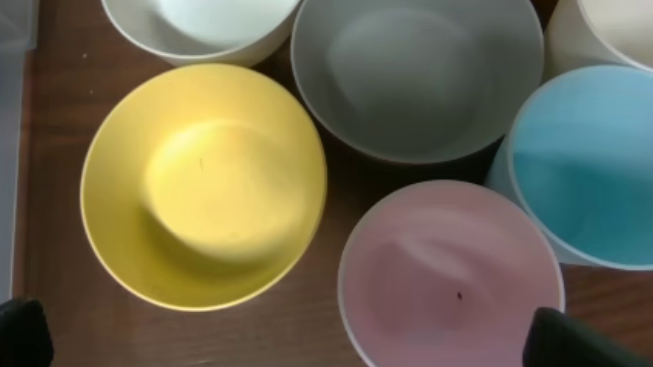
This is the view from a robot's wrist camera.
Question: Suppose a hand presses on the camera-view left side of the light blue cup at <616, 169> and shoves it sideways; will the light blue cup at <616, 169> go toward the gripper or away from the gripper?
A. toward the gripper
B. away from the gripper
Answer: B. away from the gripper

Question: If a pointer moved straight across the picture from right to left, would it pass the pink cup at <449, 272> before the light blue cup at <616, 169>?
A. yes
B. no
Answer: B. no

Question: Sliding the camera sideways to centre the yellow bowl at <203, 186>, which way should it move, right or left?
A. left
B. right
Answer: A. left

